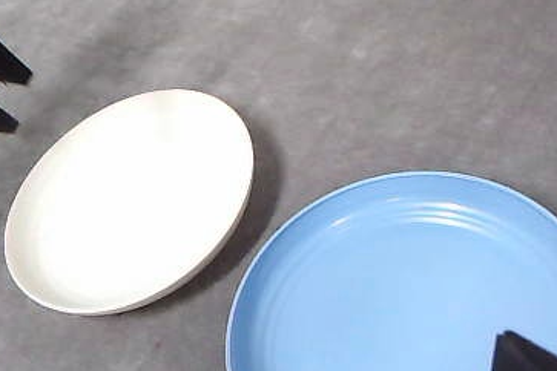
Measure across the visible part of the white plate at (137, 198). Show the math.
Actual size ≈ 19.5 cm
Edge pixels: (34, 299), (227, 106)
Apparent size = √((227 - 34)² + (299 - 106)²) = 273 px
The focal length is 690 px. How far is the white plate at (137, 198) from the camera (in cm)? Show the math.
Depth = focal length · actual size / apparent size = 690 · 19.5 / 273 = 49.3 cm
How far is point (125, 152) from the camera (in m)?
0.562
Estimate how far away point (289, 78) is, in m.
0.547
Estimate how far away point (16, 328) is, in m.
0.493
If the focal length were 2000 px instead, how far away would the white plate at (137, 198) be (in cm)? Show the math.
Depth = focal length · actual size / apparent size = 2000 · 19.5 / 273 = 142.9 cm
